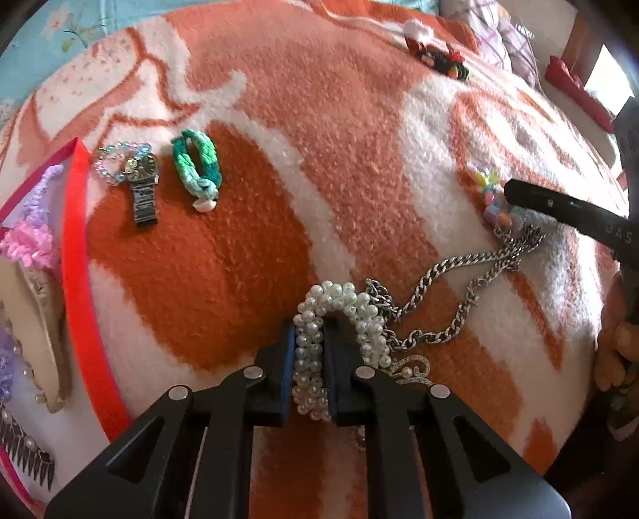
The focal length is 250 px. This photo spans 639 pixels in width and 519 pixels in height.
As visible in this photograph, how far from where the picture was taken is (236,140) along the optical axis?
17.4 centimetres

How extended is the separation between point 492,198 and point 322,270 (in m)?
0.125

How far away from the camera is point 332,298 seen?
0.362 feet

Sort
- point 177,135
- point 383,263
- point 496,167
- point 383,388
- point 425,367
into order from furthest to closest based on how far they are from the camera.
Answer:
1. point 177,135
2. point 496,167
3. point 383,263
4. point 425,367
5. point 383,388

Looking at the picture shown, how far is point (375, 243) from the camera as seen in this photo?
126 millimetres

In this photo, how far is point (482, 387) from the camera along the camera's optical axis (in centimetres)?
8.6

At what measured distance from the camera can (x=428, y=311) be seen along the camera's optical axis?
0.109 meters

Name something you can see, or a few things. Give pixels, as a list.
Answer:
- white pearl bracelet [340,319]
- chain [464,309]
- red box [76,256]

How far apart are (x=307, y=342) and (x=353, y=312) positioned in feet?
0.080

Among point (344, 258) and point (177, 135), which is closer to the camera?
point (344, 258)

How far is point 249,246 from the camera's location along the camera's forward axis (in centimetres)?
14.0

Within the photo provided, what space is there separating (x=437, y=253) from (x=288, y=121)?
0.476 ft

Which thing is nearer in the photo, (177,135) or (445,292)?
(445,292)

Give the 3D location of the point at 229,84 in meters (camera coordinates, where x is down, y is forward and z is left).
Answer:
(-0.186, 0.200, 0.081)

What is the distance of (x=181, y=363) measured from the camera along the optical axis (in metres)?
0.108

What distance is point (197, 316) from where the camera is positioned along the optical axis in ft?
0.397

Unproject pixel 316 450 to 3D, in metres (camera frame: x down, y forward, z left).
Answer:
(0.091, 0.094, -0.004)

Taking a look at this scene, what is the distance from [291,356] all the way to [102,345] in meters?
0.113
